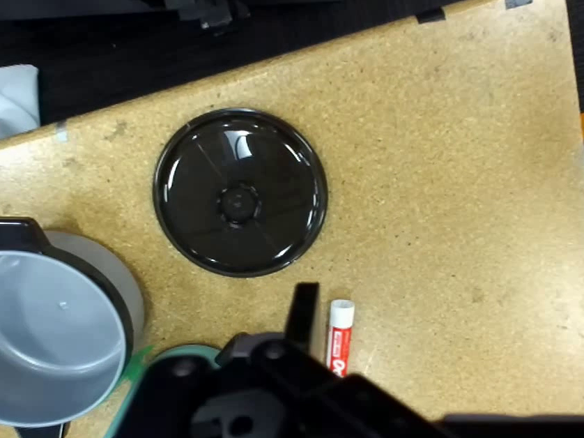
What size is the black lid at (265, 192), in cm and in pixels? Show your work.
True size ≈ 12.1 cm
Edges: (154, 192), (327, 192)
Size in pixels = 327 - 154 = 173 px
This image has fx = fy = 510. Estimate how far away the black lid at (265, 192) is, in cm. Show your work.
Depth = focal length × true size / size in pixels = 510 × 12.1 / 173 = 35.7 cm
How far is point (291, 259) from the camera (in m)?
0.38
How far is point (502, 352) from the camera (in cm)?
43.8
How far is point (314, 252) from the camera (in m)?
0.39
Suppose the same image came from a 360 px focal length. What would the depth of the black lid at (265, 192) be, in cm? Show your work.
Depth = focal length × true size / size in pixels = 360 × 12.1 / 173 = 25.2 cm
